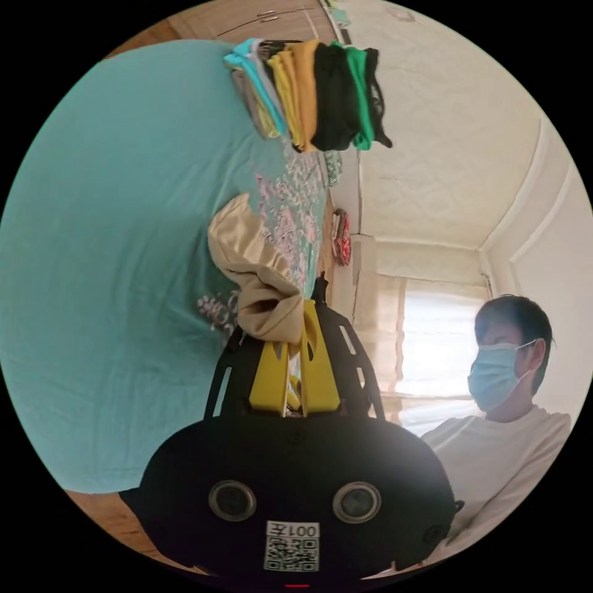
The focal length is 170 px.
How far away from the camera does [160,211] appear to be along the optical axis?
13.3cm

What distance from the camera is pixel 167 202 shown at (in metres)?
0.14

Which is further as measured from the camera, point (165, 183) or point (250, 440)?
point (165, 183)

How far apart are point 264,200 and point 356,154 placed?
4.211ft

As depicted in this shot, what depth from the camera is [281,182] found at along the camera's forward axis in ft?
1.43

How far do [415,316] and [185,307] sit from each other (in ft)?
6.46

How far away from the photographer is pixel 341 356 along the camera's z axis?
0.268 ft

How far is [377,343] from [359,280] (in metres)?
0.70

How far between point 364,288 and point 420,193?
3.741 ft

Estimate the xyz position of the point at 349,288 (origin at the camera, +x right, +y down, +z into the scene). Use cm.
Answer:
(53.9, -14.8, 183.9)

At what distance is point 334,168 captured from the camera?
1012 millimetres

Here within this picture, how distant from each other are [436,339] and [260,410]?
2.07 m

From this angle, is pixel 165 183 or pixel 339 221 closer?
pixel 165 183

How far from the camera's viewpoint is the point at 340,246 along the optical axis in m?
1.59

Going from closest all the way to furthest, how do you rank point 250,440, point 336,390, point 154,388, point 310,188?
point 250,440 < point 336,390 < point 154,388 < point 310,188

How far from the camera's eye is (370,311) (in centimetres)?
172.8

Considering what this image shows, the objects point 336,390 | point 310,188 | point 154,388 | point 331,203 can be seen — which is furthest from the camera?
point 331,203

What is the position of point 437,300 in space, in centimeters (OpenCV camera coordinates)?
(154.9, -1.5, 159.7)

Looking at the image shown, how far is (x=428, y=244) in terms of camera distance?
1785 mm

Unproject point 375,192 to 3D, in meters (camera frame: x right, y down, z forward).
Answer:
(0.719, -1.036, 1.376)

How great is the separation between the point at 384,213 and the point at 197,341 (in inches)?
78.19

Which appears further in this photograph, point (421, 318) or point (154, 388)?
point (421, 318)

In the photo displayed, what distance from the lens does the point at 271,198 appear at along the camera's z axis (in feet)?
1.26
